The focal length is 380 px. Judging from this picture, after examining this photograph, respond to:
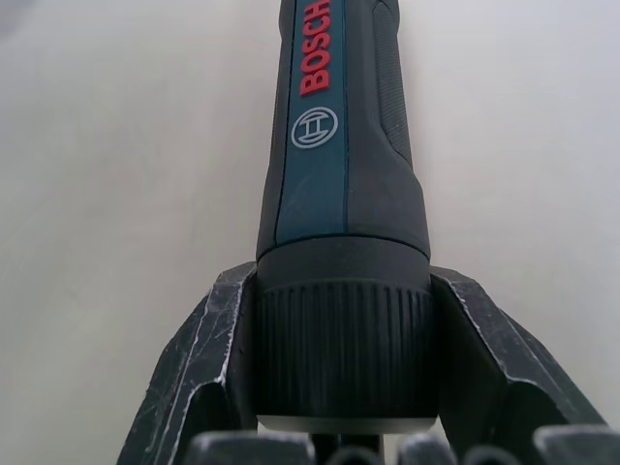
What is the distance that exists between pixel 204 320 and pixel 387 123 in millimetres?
63

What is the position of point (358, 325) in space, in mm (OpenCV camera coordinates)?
(8, 17, 67)

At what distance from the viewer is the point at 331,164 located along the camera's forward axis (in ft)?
0.279

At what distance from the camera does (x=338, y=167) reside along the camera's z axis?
0.084 m

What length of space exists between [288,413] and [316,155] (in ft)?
0.177

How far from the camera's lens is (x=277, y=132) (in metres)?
0.098

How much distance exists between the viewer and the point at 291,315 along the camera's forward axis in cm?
7.1

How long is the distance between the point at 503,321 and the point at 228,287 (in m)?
0.051

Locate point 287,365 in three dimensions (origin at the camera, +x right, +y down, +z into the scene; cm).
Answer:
(-0.4, 2.5, 6.9)

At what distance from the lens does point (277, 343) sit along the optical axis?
71mm

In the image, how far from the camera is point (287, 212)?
0.270 feet

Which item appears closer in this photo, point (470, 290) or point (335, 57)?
point (470, 290)

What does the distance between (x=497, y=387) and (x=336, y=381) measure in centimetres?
2.6

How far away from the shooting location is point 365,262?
0.072 m

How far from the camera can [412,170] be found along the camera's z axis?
9.4 centimetres

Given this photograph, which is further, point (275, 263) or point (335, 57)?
point (335, 57)

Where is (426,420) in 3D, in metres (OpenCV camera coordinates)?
(0.021, 0.035, 0.069)

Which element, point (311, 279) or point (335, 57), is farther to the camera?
point (335, 57)

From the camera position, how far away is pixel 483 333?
0.064 meters

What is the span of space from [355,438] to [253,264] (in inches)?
1.69
